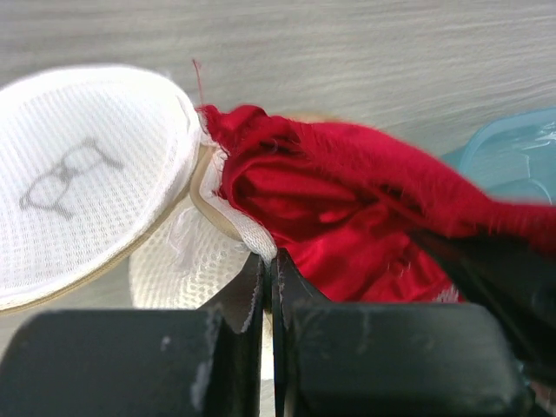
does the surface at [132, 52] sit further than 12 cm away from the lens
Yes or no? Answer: yes
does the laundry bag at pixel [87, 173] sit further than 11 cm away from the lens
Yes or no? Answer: yes
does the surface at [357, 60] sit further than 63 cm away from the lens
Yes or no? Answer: no
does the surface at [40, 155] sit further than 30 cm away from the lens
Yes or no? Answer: no
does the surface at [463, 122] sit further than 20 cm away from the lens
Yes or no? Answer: yes
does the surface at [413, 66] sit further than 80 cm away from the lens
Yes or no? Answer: no
